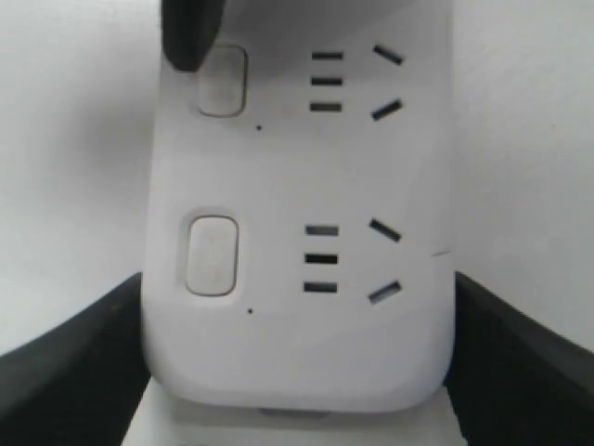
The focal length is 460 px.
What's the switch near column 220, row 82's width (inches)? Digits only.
0.5

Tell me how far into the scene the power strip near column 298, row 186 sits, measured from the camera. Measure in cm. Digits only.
10.0

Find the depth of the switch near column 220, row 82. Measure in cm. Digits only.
10.6

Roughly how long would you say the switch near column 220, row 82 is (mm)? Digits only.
17

